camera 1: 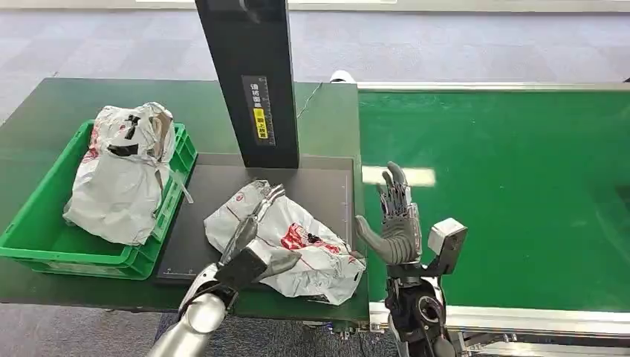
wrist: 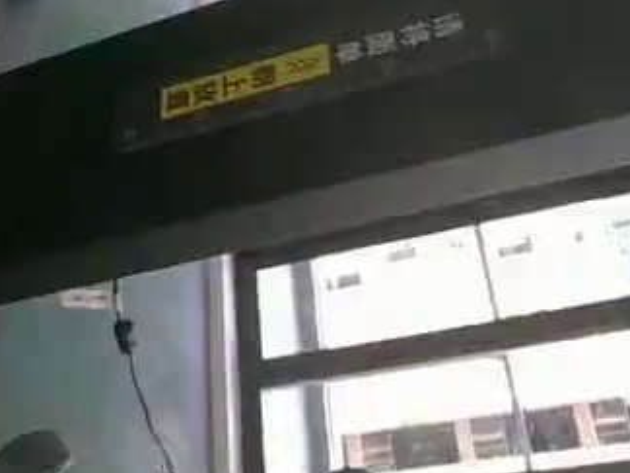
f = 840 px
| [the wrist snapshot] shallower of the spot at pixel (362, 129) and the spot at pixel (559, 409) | The spot at pixel (362, 129). |
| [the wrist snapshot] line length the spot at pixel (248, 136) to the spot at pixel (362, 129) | 5.6cm. |
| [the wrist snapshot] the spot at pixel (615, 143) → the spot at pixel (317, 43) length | 14.4cm. |
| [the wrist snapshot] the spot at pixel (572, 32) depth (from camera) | 38.8cm. |
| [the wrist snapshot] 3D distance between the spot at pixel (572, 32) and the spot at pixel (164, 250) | 20.7cm. |
